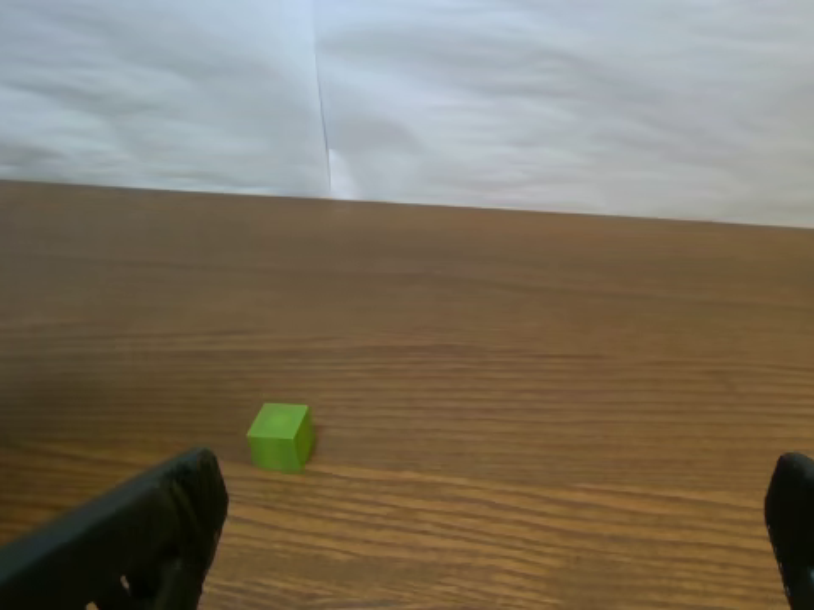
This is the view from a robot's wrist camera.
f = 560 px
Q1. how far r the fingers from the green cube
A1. 23.6 cm

